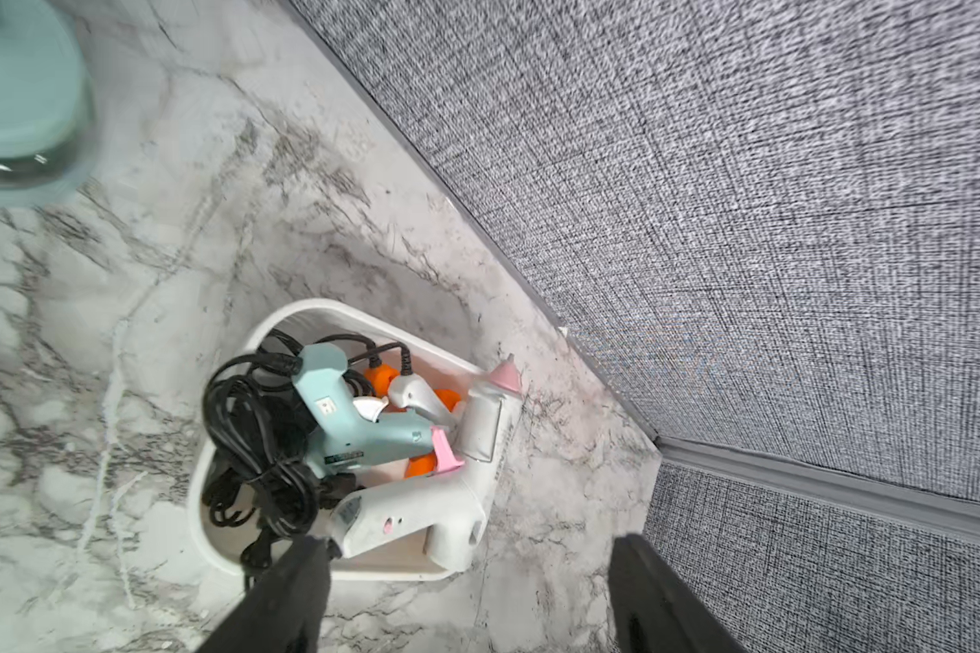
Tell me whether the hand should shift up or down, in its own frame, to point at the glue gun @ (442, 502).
Down.

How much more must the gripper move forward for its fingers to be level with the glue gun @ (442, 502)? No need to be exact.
0.16 meters.

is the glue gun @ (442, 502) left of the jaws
Yes.

